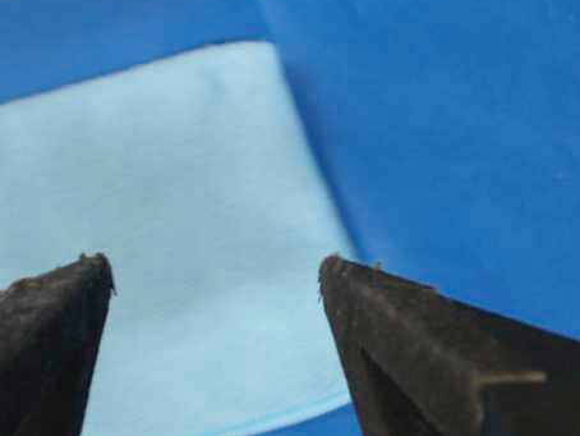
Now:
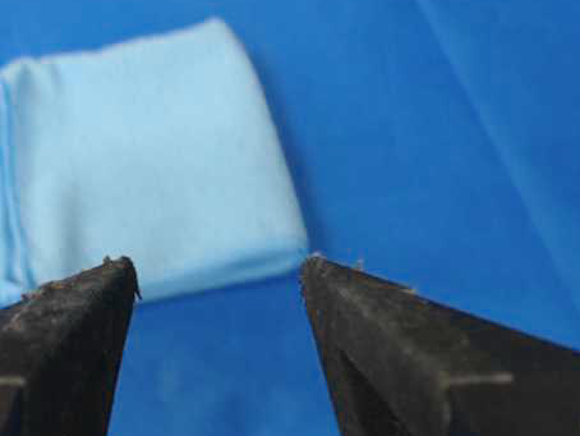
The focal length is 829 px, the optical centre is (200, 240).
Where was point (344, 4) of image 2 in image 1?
out of view
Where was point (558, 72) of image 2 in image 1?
[439, 102]
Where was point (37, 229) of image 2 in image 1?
out of view
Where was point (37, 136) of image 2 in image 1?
out of view
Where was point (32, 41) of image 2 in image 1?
out of view
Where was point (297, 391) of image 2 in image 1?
out of view
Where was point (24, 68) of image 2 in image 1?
out of view
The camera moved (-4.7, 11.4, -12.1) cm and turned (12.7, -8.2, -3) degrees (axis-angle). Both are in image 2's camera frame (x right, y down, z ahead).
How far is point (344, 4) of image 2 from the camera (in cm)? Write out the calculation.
Same point in image 1: out of view, so can't triangulate
Depth ≈ 47.6 cm
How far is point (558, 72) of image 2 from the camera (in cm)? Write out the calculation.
Same point in image 1: (439, 102)
Lens distortion: small
Without the rotation = (439, 102) rotated by (-12.7, 8.2, 3) degrees = (573, 301)
Parallax in y = 301 - 72 = 229 px
Pixels from centre = 301 - 240 = 61 px
Depth = (focal length · move down - pixels from centre · move ahead) / parallax = (829 · 11.4 - 61 · (-12.1)) / 229 = (9450.6 - (-738.1)) / 229 = 10188.7 / 229 = 44.5 cm
